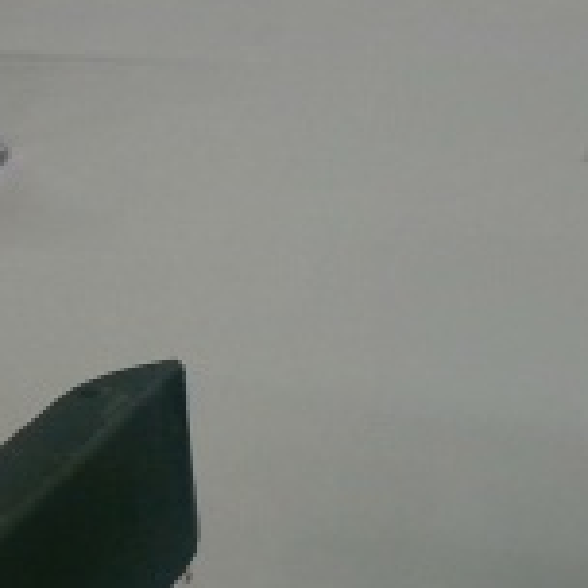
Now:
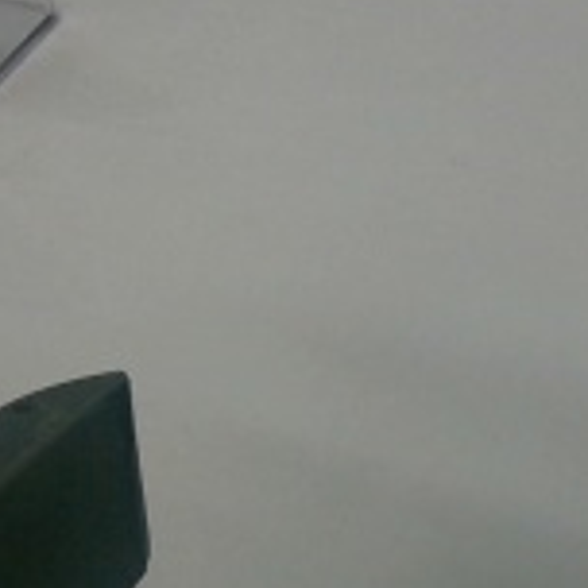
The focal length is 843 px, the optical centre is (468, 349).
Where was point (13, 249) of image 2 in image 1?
out of view
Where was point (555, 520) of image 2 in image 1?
[500, 575]
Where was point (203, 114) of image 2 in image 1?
[146, 229]
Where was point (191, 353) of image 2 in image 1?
hidden
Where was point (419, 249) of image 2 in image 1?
[356, 333]
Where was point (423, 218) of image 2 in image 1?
[357, 303]
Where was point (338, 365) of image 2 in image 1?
[288, 453]
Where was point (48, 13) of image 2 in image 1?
out of view
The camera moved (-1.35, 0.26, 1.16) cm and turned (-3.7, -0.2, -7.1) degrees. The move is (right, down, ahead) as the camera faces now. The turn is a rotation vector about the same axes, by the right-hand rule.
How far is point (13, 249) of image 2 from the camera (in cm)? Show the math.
In image 1: out of view, so can't triangulate
Estimated depth ≈ 19.5 cm
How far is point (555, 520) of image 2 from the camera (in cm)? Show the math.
In image 1: (500, 575)
Lens distortion: small
Without the rotation = (500, 575) rotated by (3.7, 0.2, 7.1) degrees = (478, 520)
Disparity in x = 478 - 555 = -77 px
Pixels from centre = 478 - 468 = 10 px
Depth = (focal length * move right - pixels from centre * move ahead) / disparity = (843 * (-1.35) - 10 * 1.16) / (-77) = (-1138.05 - 11.6) / (-77) = -1149.65 / (-77) = 14.9 cm
